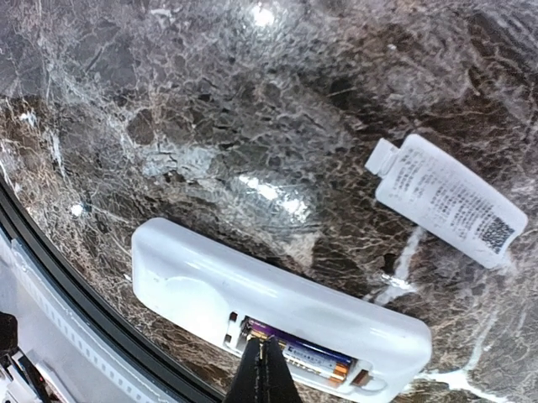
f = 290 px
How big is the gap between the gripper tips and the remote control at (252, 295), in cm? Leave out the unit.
2.0

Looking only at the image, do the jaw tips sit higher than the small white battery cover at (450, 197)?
no

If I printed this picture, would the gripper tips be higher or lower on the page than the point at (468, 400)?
higher

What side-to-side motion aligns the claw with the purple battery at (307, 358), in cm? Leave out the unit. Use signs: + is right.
+1.7

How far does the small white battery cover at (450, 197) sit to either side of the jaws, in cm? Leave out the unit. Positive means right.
+6.0

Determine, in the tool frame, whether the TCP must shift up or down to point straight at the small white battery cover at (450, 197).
up

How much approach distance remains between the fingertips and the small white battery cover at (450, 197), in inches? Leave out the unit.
0.4

